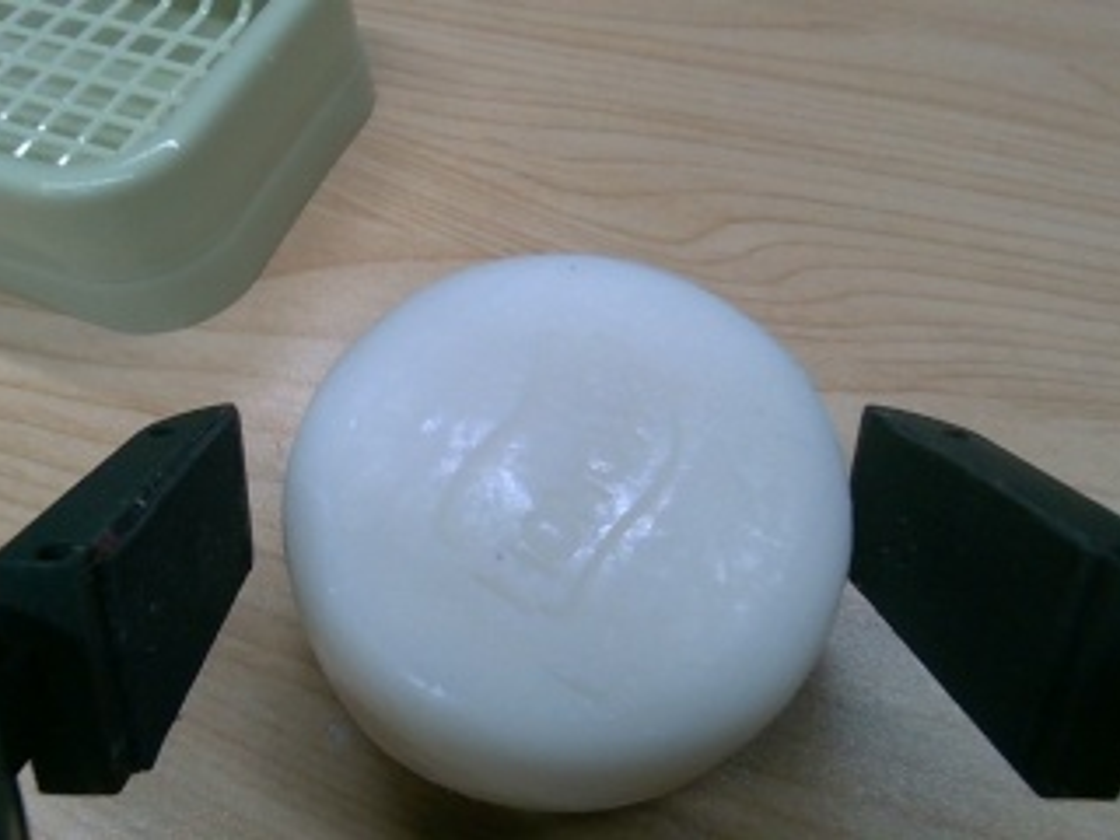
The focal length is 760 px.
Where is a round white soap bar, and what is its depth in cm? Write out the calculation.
Location: (565, 526)
Edges: (285, 533), (848, 533)
Size in the image = 848 - 285 = 563 px
Actual size ≈ 6.1 cm
Distance from the camera = focal length * actual size / size in the image = 760 * 6.1 / 563 = 8.2 cm
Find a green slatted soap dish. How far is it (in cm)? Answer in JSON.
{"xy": [71, 141], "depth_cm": 14.5}
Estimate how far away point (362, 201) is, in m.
0.15
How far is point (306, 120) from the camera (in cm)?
14.5
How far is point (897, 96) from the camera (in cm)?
16.5
